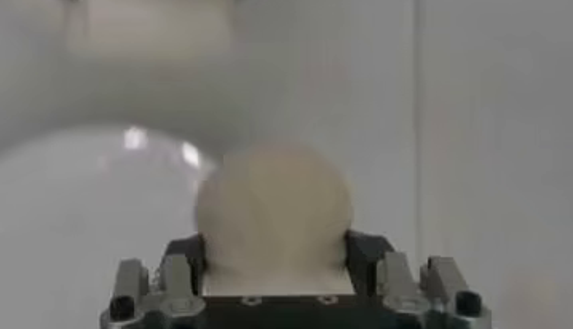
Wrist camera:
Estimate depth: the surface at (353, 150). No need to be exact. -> 55 cm
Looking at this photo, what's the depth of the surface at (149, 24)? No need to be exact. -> 27 cm
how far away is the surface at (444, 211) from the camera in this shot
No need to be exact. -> 56 cm
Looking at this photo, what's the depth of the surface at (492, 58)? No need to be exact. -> 51 cm
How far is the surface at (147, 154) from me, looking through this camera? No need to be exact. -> 44 cm
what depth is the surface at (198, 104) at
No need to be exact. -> 48 cm
